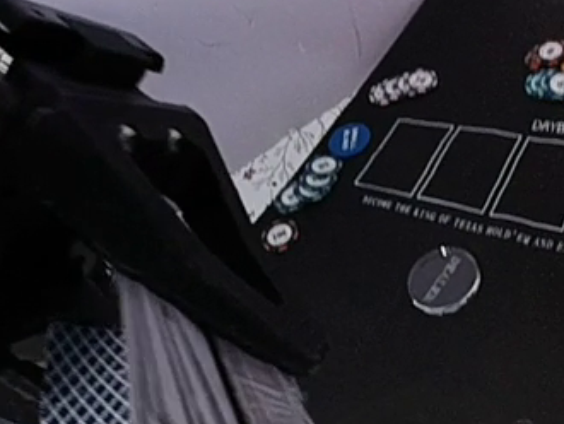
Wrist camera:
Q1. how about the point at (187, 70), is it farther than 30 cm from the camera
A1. Yes.

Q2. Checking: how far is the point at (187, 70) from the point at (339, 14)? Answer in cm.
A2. Roughly 20.6 cm in a straight line.

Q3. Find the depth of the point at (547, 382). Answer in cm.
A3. I'd estimate 36.5 cm.

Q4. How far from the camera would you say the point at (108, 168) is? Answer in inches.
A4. Its depth is about 4.1 in.

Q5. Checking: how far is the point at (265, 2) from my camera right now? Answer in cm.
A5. 66.6 cm, roughly.

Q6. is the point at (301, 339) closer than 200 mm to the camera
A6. Yes.

